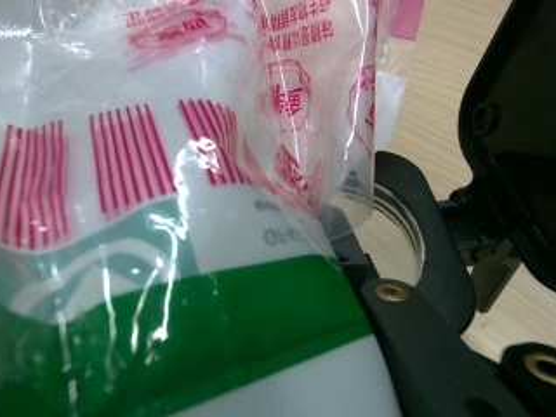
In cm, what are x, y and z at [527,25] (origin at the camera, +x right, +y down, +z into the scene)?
(6.7, -4.9, 10.1)

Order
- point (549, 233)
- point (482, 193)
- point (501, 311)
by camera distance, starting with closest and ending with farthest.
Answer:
point (549, 233) → point (482, 193) → point (501, 311)

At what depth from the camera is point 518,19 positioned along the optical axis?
0.10 meters

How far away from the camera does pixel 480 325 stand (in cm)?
17.9

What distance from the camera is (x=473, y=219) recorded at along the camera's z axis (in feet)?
0.39

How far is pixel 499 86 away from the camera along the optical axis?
113mm

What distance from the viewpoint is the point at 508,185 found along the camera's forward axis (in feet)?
0.37

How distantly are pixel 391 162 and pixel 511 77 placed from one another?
0.04 meters

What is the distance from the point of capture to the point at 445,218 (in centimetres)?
12.1

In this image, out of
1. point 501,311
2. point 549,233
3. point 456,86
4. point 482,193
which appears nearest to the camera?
point 549,233

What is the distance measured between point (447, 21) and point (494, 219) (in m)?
0.33

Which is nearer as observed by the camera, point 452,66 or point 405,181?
point 405,181

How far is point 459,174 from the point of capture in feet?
0.79

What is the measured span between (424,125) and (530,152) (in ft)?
0.59

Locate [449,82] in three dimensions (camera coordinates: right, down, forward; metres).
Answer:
(0.138, -0.102, 0.306)

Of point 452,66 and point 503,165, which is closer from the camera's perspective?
point 503,165

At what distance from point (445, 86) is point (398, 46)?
0.214 ft

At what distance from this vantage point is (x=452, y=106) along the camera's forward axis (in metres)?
0.29

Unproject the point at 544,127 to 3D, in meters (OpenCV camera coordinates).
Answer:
(0.069, -0.021, 0.098)

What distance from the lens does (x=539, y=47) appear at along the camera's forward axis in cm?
9.8

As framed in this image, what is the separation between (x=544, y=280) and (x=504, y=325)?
0.10 metres

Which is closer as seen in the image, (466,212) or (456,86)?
(466,212)

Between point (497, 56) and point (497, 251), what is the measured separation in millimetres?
57
